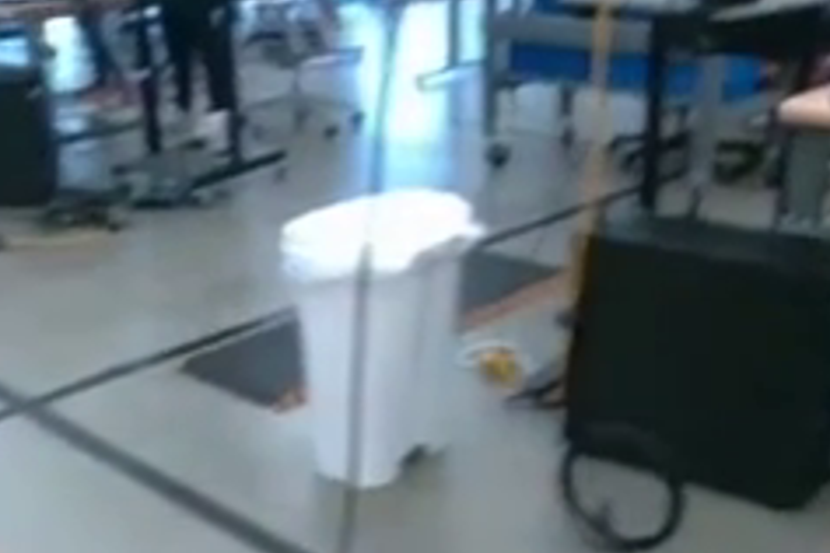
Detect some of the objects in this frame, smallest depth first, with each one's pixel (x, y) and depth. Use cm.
1. white trash can: [372, 281]; 244.4 cm
2. blue plastic bin: [744, 78]; 433.8 cm

